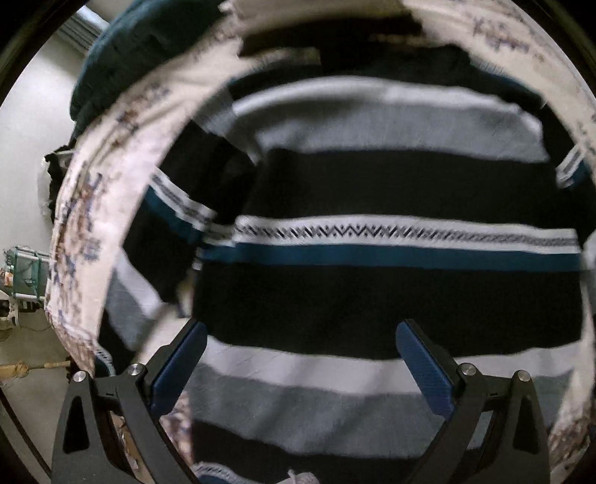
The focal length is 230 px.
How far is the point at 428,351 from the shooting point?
0.268 ft

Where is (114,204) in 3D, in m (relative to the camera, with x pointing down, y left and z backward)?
(-0.070, 0.322, -0.307)

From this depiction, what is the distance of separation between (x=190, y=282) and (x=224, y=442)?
0.191 meters

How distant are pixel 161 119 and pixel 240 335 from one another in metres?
0.381

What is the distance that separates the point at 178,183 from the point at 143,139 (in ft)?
0.698

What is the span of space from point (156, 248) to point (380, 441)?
1.028ft

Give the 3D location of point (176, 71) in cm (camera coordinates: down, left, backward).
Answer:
(-36.6, 25.7, -33.6)

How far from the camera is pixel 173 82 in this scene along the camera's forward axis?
13.00 inches

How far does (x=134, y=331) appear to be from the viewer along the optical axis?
0.230 meters

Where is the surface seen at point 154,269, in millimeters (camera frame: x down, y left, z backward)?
(31, 167, -231)

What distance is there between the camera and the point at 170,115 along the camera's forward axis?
1.026ft

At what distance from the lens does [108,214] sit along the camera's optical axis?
306 mm

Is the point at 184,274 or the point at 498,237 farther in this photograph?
the point at 184,274

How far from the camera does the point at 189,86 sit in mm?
314

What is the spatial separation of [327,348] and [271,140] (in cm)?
22.1

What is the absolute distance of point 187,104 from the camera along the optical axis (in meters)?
0.307

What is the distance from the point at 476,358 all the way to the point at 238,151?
0.331 m

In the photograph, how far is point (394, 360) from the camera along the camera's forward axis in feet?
0.549

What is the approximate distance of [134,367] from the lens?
0.212ft
